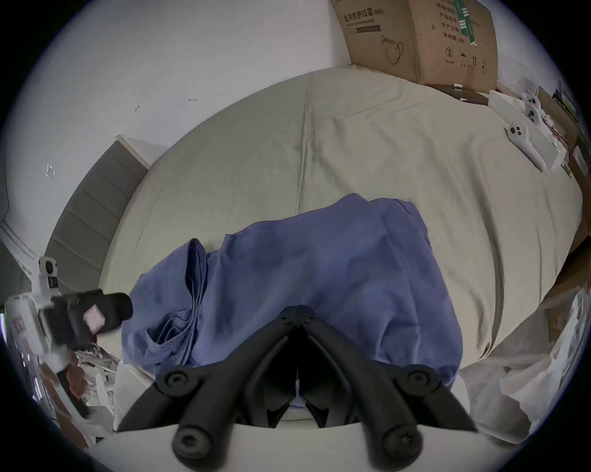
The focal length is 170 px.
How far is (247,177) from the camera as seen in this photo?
27.7 cm

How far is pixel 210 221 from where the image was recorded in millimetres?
257

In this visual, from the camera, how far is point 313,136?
275 mm

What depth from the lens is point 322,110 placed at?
32.7 cm

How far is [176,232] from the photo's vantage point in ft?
0.936

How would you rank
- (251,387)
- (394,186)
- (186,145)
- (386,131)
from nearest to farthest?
(251,387), (394,186), (386,131), (186,145)

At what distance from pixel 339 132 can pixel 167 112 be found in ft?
3.663

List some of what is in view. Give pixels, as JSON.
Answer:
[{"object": "shirt", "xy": [319, 270]}]

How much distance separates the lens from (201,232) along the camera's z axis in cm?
25.4

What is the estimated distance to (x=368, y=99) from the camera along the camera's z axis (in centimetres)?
30.3

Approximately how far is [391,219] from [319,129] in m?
0.240

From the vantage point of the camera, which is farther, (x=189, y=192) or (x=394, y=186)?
(x=189, y=192)

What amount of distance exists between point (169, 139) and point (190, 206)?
1.003 meters

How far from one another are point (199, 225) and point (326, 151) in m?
0.235

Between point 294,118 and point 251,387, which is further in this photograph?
point 294,118

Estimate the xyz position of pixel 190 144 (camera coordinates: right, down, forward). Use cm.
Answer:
(-45.6, -39.7, 60.1)

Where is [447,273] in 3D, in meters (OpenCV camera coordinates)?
(0.134, 0.033, 0.115)

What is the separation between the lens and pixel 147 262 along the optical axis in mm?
286
